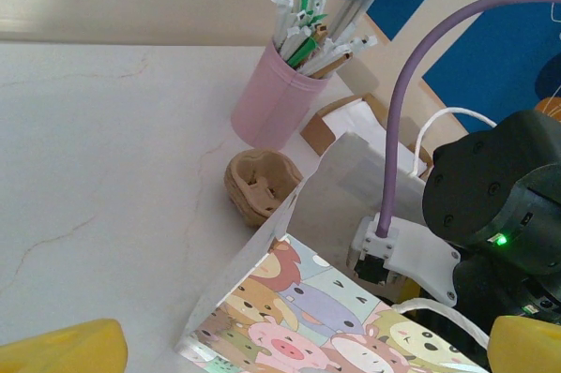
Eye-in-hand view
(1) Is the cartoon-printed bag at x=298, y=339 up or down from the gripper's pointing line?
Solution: Go down.
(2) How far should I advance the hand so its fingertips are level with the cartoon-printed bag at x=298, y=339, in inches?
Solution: 4.7 inches more.
